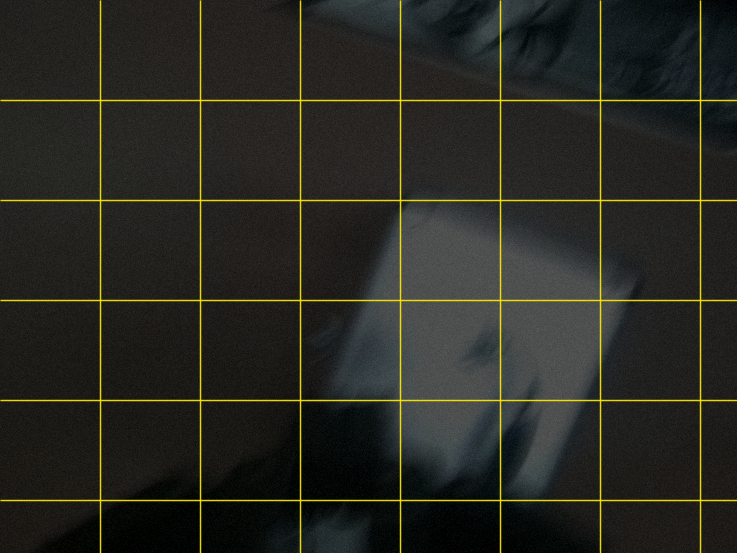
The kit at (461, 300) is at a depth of 29.2 cm.
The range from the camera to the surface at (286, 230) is 43.9 cm.
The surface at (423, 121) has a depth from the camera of 42.3 cm.
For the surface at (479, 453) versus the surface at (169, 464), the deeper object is the surface at (169, 464).
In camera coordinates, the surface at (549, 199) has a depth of 41.8 cm.
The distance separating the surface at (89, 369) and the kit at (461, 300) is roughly 40.2 cm.
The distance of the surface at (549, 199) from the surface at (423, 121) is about 14.1 cm.
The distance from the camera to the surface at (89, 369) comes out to 46.3 cm.
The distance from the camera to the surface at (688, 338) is 41.4 cm.
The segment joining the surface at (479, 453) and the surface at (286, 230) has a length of 26.8 cm.
